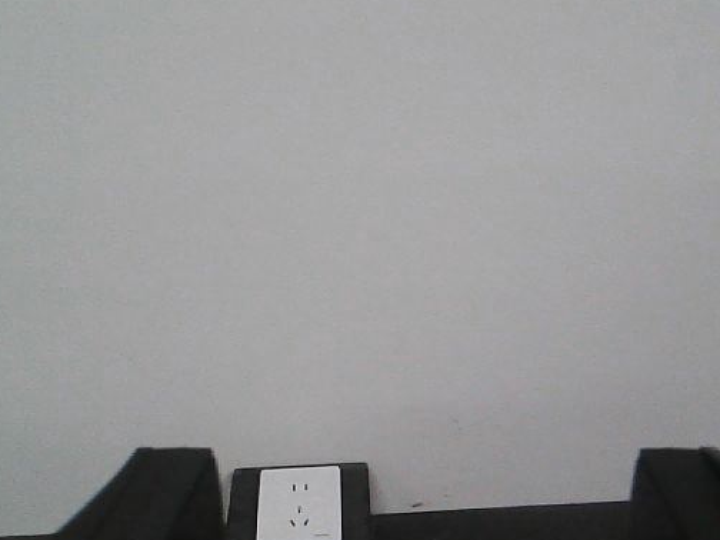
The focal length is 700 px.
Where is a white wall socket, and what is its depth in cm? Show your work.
Location: (299, 512)
Endpoints: (257, 508), (340, 505)
Size in the image = sqrt((340 - 257)^2 + (508 - 505)^2) = 83 px
Real size ≈ 8.3 cm
Distance = focal length * real size / size in the image = 700 * 8.3 / 83 = 70.0 cm
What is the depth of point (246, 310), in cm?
73.1
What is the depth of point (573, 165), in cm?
73.1
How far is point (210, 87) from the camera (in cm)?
66.1
